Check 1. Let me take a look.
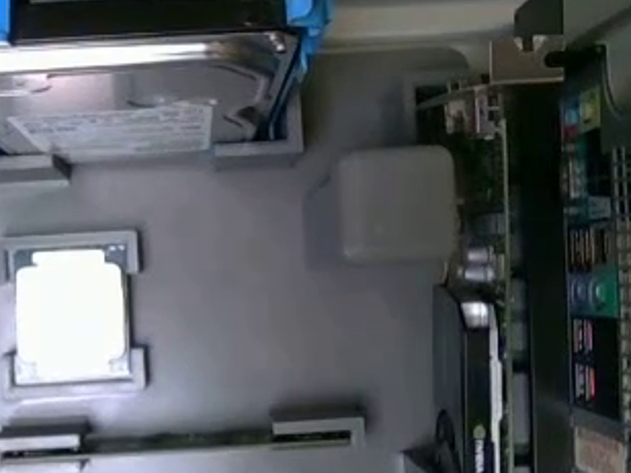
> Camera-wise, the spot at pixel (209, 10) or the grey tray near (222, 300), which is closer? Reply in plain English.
Between the spot at pixel (209, 10) and the grey tray near (222, 300), the one that comes first in depth is the spot at pixel (209, 10).
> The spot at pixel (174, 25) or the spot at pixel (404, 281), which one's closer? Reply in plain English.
For the spot at pixel (404, 281) versus the spot at pixel (174, 25), closer to the camera is the spot at pixel (174, 25).
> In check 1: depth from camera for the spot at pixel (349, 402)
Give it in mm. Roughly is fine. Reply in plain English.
Seen from the camera, the spot at pixel (349, 402) lies at a depth of 338 millimetres.
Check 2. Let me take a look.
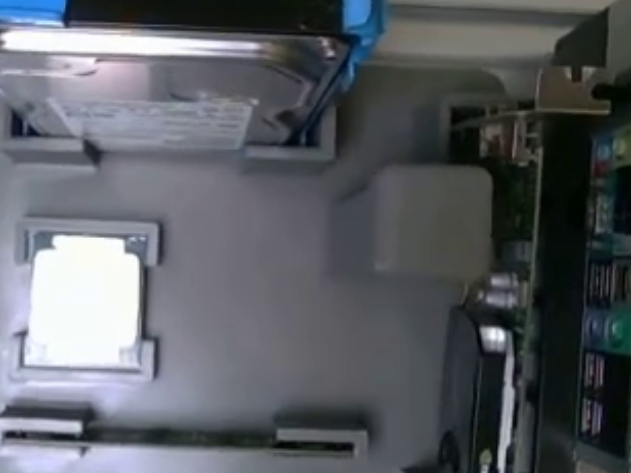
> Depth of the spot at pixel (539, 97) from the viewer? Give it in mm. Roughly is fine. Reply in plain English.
The picture puts the spot at pixel (539, 97) at a depth of 220 millimetres.
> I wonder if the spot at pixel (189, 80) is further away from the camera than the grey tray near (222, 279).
nope
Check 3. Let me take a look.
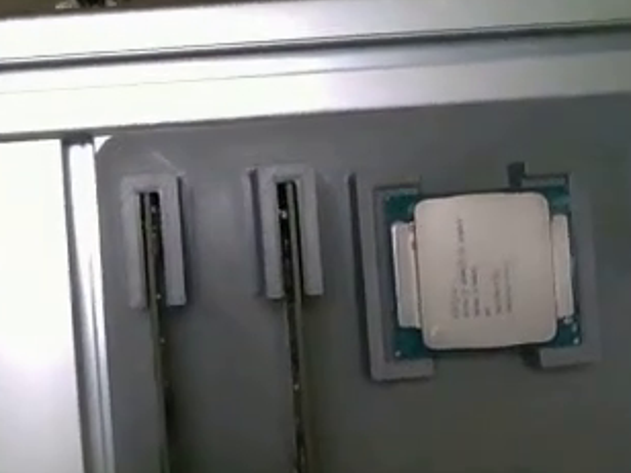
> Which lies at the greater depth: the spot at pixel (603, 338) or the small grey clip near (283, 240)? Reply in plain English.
Given the spot at pixel (603, 338) and the small grey clip near (283, 240), the farther one from the lens is the spot at pixel (603, 338).
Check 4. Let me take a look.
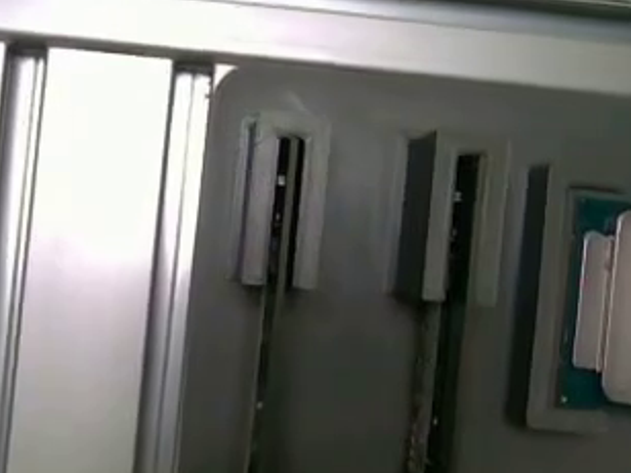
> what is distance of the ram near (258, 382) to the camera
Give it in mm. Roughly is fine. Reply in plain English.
The z-distance from the camera to the ram near (258, 382) is 182 millimetres.
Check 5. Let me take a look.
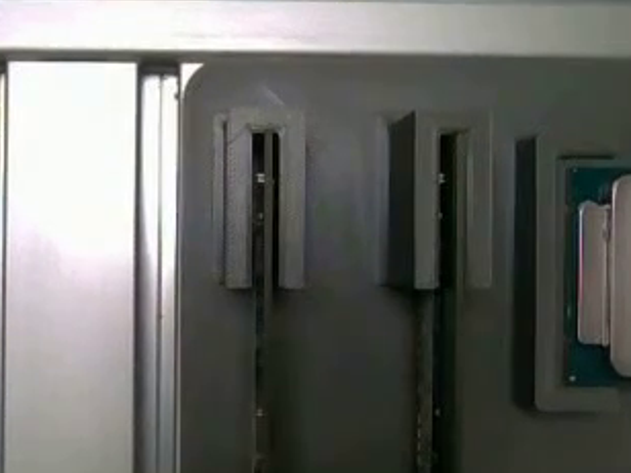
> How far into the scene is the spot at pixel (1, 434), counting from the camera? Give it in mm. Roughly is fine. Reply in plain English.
The spot at pixel (1, 434) has a depth from the camera of 178 millimetres.
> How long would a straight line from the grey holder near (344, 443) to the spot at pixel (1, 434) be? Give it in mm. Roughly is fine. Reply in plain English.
Between the grey holder near (344, 443) and the spot at pixel (1, 434), the distance is 79 millimetres.
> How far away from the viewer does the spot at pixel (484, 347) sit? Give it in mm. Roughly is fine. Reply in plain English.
The camera is separated from the spot at pixel (484, 347) by 183 millimetres.
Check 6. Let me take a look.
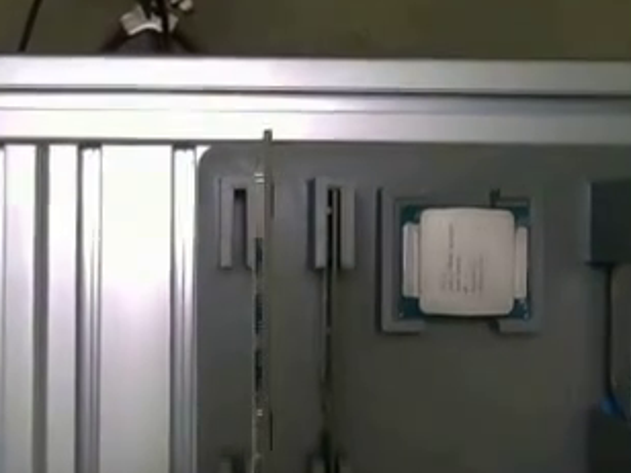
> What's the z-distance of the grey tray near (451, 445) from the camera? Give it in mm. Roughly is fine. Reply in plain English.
The camera's distance to the grey tray near (451, 445) comes out to 340 millimetres.
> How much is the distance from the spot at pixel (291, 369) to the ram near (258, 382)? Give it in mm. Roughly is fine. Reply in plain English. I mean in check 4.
Taking depth into account, the spot at pixel (291, 369) and the ram near (258, 382) are 8 millimetres apart.
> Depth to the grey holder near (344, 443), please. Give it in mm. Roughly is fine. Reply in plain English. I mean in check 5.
From where the picture was taken, the grey holder near (344, 443) is about 179 millimetres away.
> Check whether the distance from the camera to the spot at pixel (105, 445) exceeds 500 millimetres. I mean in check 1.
nope
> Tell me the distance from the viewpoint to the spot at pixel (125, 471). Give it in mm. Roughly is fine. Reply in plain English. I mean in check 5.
The spot at pixel (125, 471) appears at a camera distance of 179 millimetres.
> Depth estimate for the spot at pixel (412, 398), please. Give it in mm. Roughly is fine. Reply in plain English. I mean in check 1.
As far as I can tell, the spot at pixel (412, 398) is 341 millimetres from the camera.
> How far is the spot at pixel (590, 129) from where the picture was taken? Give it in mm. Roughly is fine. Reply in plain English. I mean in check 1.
Looking through the camera, the spot at pixel (590, 129) is about 321 millimetres away.
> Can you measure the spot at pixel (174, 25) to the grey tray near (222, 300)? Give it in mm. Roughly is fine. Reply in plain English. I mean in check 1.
The 3D distance between the spot at pixel (174, 25) and the grey tray near (222, 300) comes to 164 millimetres.
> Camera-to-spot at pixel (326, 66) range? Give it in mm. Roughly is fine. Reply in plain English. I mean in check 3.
The camera's distance to the spot at pixel (326, 66) comes out to 249 millimetres.
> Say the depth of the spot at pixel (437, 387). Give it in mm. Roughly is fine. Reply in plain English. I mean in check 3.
Along the camera's viewing axis, the spot at pixel (437, 387) is 241 millimetres out.
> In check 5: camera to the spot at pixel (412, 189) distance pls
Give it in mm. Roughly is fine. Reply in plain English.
The camera's distance to the spot at pixel (412, 189) comes out to 163 millimetres.
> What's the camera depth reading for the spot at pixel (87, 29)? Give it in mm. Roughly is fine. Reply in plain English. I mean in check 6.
The range from the camera to the spot at pixel (87, 29) is 1136 millimetres.
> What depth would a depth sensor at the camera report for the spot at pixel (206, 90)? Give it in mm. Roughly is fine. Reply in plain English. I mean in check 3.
The distance between the lens and the spot at pixel (206, 90) is 241 millimetres.
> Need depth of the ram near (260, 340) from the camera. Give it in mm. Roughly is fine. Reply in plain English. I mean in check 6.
The distance from the camera to the ram near (260, 340) is 328 millimetres.
